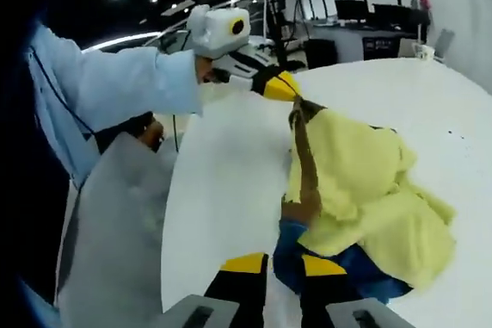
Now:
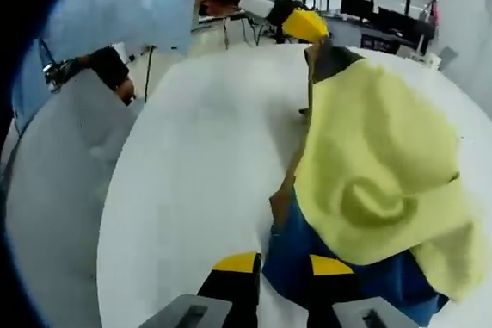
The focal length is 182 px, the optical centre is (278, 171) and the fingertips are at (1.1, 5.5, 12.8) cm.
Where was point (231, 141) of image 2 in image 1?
[245, 178]
